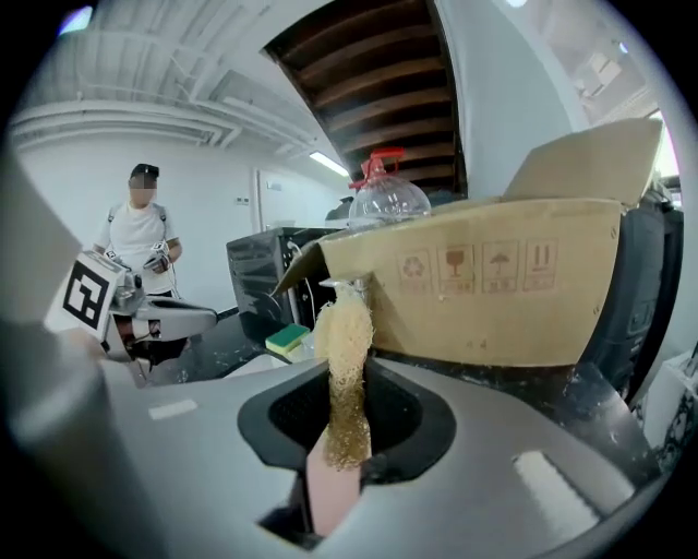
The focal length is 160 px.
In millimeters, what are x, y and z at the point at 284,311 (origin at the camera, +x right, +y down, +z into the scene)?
(-284, 144, 651)

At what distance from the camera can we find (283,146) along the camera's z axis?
2.070 meters

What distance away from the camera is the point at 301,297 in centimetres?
64.2

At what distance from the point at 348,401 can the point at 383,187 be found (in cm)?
44.2

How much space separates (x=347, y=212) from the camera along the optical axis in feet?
4.022

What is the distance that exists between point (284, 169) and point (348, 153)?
5.071 ft

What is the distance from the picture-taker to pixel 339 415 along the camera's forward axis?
88mm

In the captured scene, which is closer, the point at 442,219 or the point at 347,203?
the point at 442,219

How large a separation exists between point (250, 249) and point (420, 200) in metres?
0.702

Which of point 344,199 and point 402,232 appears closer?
point 402,232

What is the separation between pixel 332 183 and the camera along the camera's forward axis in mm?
3529

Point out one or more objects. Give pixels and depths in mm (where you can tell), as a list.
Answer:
- person (135, 241)
- sponge (347, 371): 94 mm

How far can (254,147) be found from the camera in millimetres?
1909

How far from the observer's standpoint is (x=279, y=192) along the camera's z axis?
96.98 inches

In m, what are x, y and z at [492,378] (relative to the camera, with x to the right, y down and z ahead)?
(0.234, 0.169, 0.200)

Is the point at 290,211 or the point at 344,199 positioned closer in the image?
the point at 344,199

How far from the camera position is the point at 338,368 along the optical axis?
94 millimetres

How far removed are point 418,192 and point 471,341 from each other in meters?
0.367
